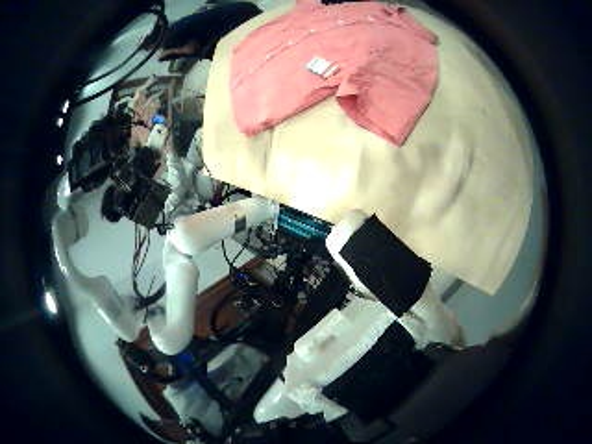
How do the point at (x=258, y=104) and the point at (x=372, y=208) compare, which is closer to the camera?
The point at (x=372, y=208).

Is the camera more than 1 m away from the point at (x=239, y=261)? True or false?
True.

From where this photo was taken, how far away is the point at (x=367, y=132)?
About 0.224 m.

